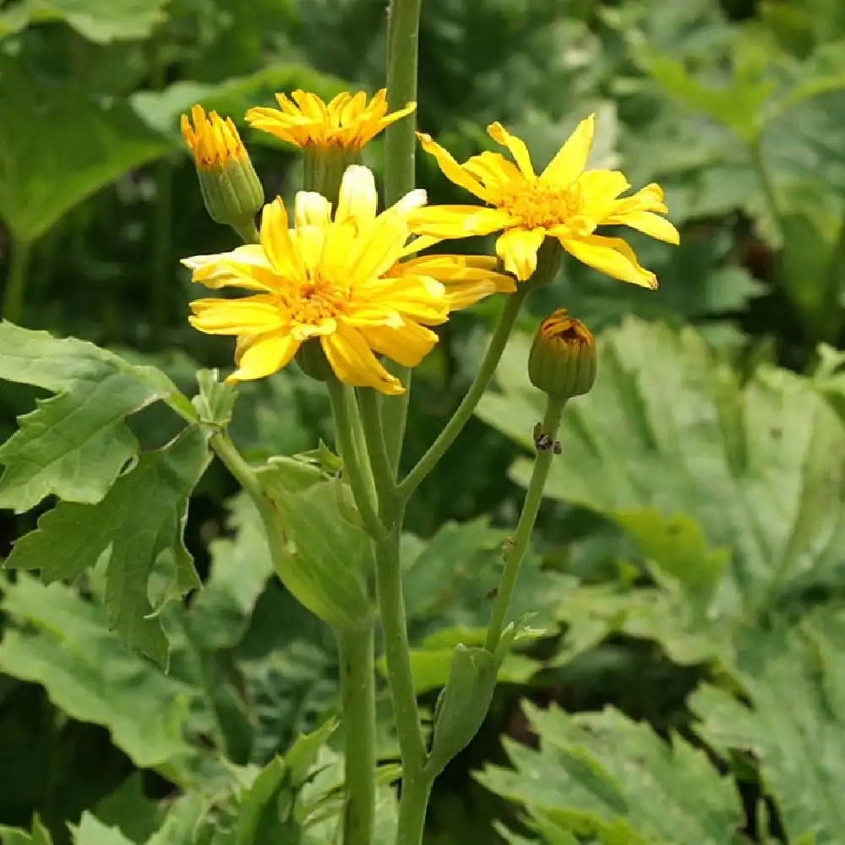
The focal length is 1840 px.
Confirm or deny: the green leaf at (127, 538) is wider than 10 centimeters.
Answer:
no
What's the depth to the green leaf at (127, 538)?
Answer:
about 44.1 centimeters
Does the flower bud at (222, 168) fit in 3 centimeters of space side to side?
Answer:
yes
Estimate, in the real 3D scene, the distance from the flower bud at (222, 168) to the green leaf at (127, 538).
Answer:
about 9.1 centimeters
